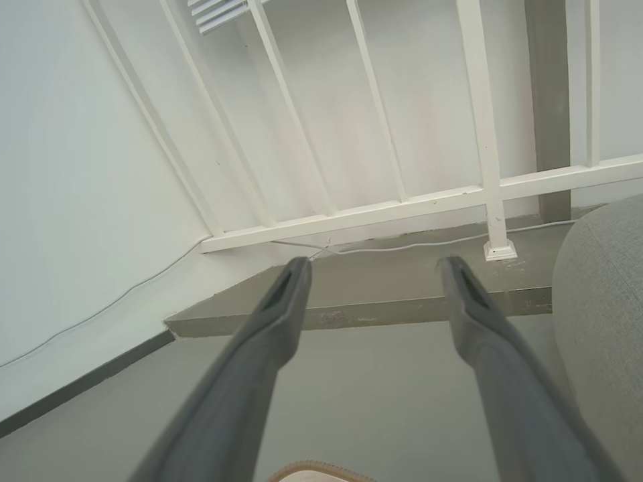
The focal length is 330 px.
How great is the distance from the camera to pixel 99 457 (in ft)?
2.557

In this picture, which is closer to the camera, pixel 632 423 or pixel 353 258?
pixel 632 423

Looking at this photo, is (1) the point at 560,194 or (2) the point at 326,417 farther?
(1) the point at 560,194

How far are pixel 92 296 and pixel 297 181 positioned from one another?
68.1cm

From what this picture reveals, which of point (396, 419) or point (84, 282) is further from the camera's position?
point (84, 282)

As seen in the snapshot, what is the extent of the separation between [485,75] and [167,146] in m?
0.808

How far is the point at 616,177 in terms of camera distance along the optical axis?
0.578 meters

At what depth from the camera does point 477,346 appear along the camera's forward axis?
0.076m

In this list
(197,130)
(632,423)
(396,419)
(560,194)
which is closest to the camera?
(632,423)

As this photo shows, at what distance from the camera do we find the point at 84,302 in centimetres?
98.9

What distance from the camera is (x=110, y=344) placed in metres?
1.048

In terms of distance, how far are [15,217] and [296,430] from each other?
851 mm

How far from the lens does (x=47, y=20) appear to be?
797 millimetres

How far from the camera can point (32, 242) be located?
900 mm

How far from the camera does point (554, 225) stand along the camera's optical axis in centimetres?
77.8

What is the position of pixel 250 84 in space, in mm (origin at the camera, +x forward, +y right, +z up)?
(1004, -209, 469)

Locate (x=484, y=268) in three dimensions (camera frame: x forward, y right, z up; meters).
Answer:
(0.728, 0.382, -0.066)

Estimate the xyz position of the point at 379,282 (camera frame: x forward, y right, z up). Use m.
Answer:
(0.845, 0.152, -0.111)

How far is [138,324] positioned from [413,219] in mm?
910

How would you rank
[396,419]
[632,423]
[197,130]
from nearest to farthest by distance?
[632,423], [396,419], [197,130]

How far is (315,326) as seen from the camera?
87.9cm

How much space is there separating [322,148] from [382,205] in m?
0.334

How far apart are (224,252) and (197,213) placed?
150mm
